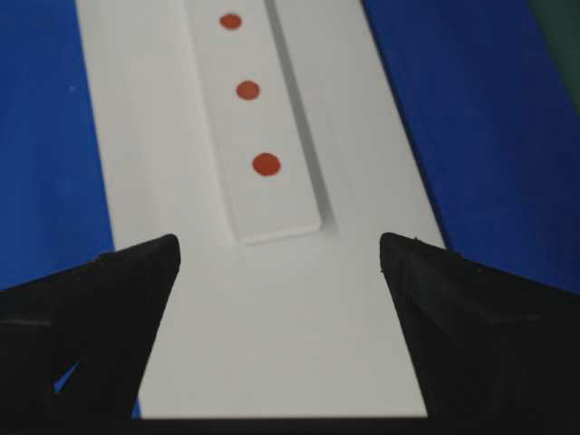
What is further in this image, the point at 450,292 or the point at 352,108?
the point at 352,108

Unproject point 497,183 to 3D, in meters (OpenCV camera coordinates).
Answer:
(0.153, -0.031, 0.427)

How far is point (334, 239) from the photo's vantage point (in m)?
0.41

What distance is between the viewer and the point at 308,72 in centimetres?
45.9

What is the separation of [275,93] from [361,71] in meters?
0.07

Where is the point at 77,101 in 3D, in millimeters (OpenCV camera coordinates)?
(-157, -93, 441)

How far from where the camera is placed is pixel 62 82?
0.45 meters

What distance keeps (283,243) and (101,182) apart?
0.14 m

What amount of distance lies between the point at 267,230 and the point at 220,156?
0.213 feet

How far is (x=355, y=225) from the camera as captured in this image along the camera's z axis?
41.4cm

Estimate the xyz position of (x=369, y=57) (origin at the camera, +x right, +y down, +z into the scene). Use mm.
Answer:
(66, -134, 468)

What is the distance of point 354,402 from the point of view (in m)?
0.37

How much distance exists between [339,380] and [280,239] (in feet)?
0.33

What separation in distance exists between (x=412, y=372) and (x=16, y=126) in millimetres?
330

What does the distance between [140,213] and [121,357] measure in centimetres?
29.1

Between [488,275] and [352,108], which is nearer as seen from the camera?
[488,275]

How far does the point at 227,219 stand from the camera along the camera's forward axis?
0.41 meters

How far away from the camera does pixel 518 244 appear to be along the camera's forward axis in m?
0.41

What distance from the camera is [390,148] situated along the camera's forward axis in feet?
1.43

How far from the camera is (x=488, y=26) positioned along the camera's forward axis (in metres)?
0.48
